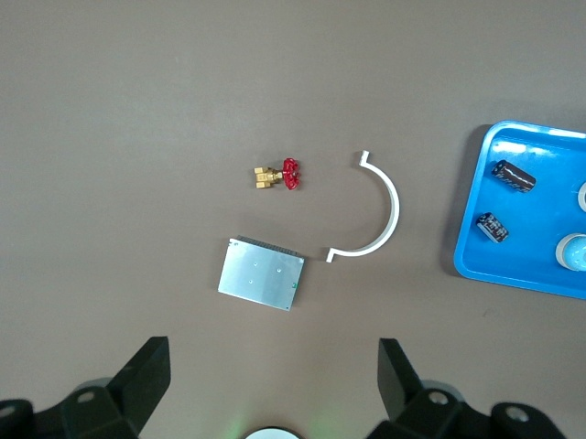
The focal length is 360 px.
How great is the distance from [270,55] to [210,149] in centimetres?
18.6

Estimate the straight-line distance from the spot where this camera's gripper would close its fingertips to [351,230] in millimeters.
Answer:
475

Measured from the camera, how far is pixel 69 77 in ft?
1.983

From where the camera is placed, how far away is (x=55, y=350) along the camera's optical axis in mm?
688

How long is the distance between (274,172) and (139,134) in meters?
0.247

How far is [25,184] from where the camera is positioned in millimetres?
638

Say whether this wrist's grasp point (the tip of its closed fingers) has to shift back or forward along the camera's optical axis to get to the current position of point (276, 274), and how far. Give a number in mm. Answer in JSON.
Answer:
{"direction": "forward", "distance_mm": 440}

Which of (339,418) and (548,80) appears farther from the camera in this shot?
(339,418)

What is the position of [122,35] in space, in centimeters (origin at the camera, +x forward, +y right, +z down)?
(59.0, -29.1, -31.6)

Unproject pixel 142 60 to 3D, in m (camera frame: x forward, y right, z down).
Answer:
(0.595, -0.259, -0.275)

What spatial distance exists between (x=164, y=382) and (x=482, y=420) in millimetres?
117

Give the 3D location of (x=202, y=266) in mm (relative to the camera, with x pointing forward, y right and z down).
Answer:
(648, -170, 79)

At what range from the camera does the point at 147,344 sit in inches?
5.61

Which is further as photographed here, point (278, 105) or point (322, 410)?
point (322, 410)

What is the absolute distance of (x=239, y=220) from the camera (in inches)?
24.86

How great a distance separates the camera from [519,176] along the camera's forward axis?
0.569m

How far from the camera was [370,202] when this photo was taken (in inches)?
24.21

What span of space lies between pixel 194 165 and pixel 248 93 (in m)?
0.154

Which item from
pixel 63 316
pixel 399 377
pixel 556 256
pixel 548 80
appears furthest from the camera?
pixel 63 316

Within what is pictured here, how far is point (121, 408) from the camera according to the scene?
11.3 cm

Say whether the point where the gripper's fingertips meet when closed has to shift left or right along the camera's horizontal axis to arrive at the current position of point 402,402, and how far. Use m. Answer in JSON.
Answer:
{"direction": "right", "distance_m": 0.045}

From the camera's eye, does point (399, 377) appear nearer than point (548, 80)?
Yes

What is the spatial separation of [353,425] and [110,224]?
59.9 centimetres

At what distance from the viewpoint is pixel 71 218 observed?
2.114 feet

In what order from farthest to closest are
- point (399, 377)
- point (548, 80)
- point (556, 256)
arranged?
point (556, 256) → point (548, 80) → point (399, 377)

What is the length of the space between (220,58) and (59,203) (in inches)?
15.38

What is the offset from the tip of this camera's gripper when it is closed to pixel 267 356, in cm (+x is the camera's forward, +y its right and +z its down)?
(50.6, -4.3, 19.0)
